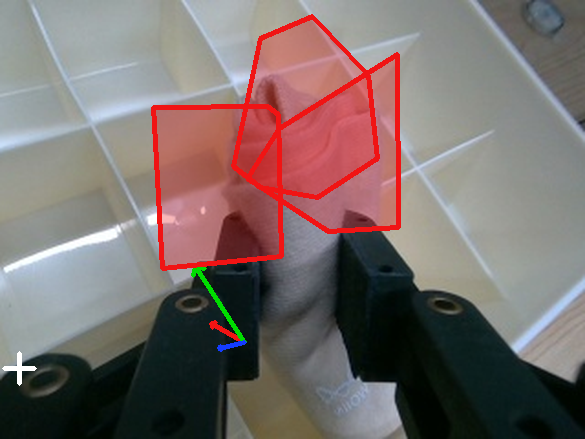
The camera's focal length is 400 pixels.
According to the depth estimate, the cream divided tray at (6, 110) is 6.5 inches from the camera.
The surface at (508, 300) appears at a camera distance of 6.5 inches.
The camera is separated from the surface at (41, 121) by 6.7 inches.
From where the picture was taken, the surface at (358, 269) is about 3.2 inches away.
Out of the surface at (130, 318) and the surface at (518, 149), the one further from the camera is the surface at (518, 149).
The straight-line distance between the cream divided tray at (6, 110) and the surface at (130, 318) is 4.9 inches.
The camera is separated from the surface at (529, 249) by 7.8 inches.
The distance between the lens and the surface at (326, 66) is 7.3 inches.
